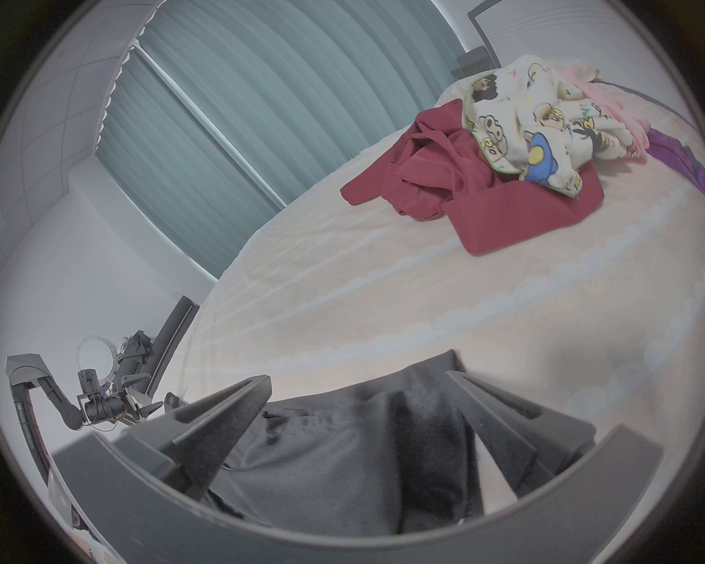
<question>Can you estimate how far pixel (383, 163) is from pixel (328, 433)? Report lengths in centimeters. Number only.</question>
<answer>34.7</answer>
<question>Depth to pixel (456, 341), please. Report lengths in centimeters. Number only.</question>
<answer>11.0</answer>
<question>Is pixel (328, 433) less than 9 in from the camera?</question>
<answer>yes</answer>
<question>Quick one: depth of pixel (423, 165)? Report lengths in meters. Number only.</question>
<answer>0.175</answer>
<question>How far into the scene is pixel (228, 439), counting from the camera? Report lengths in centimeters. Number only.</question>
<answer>5.3</answer>
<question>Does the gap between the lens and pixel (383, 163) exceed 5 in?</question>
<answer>yes</answer>
